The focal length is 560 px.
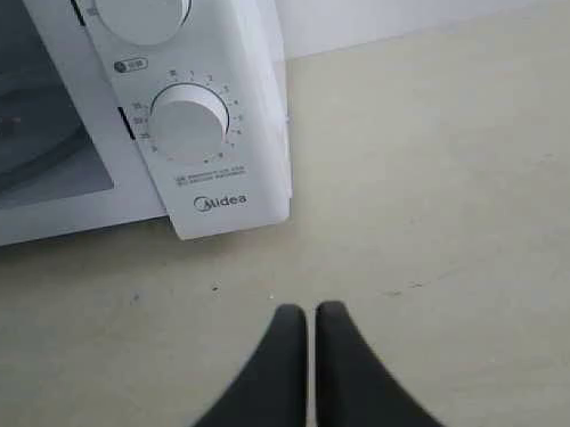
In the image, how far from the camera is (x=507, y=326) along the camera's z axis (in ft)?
1.01

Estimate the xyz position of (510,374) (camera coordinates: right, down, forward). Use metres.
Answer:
(0.114, 0.082, 0.285)

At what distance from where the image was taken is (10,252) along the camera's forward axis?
46.3cm

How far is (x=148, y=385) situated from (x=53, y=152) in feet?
0.61

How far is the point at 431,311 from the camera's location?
32.6 cm

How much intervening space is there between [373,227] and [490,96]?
0.19 metres

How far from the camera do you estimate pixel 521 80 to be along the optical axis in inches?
19.73

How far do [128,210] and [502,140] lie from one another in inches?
11.32

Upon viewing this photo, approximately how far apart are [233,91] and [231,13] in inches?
1.75

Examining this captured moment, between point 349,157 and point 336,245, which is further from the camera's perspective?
point 349,157

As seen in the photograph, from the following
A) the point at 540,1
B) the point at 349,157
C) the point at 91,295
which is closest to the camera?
the point at 91,295

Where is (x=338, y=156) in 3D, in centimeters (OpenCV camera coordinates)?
(4.5, -4.8, 47.1)

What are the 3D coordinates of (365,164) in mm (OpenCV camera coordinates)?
(66, -40, 454)

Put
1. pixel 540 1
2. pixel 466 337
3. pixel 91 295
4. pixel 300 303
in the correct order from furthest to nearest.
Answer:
pixel 540 1 → pixel 91 295 → pixel 300 303 → pixel 466 337

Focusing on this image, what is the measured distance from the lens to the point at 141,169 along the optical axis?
1.182 ft

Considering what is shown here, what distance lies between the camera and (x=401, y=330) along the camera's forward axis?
0.32 metres

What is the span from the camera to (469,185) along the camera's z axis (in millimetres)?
406

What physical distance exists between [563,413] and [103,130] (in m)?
0.29

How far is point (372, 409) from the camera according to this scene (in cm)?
7.7

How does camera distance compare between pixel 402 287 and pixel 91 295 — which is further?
pixel 91 295

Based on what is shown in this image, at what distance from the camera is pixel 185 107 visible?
317mm

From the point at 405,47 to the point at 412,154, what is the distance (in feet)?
0.67

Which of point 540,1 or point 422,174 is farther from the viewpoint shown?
point 540,1
